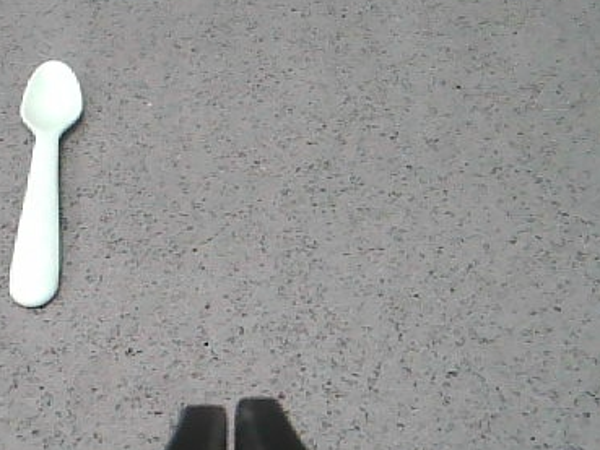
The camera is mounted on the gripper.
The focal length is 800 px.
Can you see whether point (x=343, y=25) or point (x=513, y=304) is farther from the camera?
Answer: point (x=343, y=25)
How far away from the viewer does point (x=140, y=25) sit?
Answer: 494 millimeters
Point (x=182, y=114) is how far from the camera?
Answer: 444 millimeters
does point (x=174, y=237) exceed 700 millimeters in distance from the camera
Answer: no
